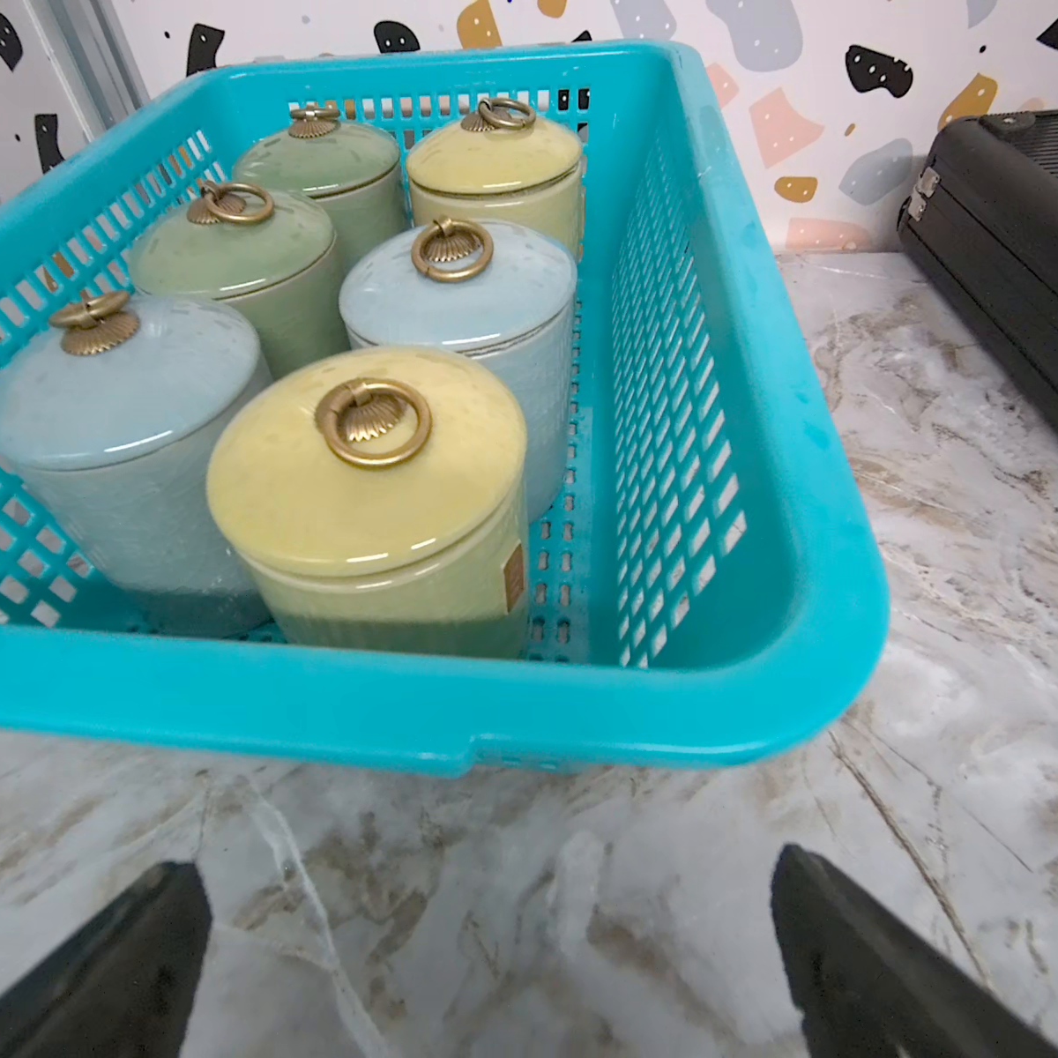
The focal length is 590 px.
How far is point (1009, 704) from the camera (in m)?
0.19
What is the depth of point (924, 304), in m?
0.33
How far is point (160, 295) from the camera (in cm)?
19.6
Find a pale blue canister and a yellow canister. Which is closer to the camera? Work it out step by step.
Pale blue canister: pixel (115, 402), depth ≈ 16.2 cm
Yellow canister: pixel (368, 465), depth ≈ 13.3 cm
Depths: 13.3 < 16.2
Answer: yellow canister
